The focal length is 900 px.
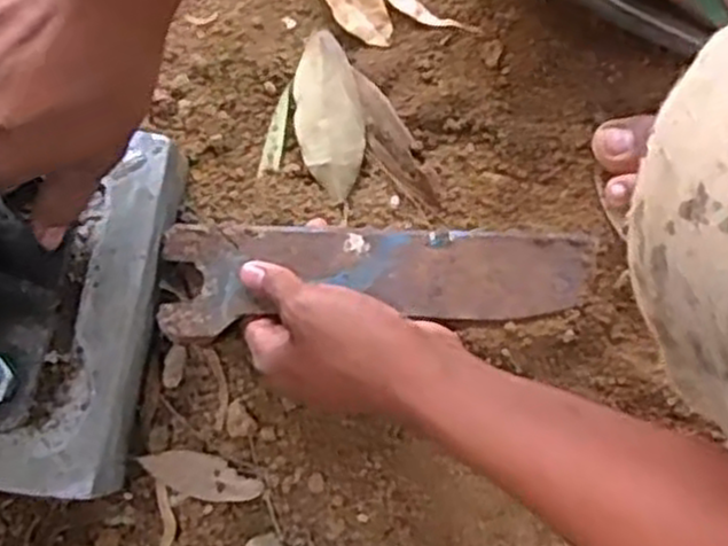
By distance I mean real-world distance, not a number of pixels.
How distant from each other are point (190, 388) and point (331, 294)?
5.13 inches

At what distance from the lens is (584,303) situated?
0.520 meters

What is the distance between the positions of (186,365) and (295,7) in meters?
0.243

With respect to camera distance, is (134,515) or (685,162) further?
(134,515)

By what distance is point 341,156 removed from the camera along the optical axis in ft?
1.821

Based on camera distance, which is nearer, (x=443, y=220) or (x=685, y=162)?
(x=685, y=162)

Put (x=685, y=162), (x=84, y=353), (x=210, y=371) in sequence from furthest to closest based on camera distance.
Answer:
(x=210, y=371) → (x=84, y=353) → (x=685, y=162)

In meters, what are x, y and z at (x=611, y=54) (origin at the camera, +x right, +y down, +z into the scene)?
(0.153, -0.135, 0.561)

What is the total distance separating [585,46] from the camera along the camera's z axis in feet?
1.852

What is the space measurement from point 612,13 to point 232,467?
0.342 m

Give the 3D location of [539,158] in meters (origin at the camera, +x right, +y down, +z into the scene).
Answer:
(0.107, -0.070, 0.551)

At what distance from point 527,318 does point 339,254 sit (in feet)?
0.376

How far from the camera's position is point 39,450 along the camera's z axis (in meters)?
0.477

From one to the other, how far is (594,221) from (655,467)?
20.3 cm

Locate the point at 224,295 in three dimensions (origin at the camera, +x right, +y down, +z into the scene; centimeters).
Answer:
(-8.0, 1.3, 51.7)

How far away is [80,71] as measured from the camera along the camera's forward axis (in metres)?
0.368

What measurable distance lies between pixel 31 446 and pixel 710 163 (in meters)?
0.417

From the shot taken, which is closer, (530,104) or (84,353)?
(84,353)

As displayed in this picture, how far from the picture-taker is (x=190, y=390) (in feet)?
1.779

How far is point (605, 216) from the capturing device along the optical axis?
0.526m

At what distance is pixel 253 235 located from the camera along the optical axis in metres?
0.521

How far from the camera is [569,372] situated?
0.530 m

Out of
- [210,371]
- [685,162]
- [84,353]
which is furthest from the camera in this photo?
[210,371]
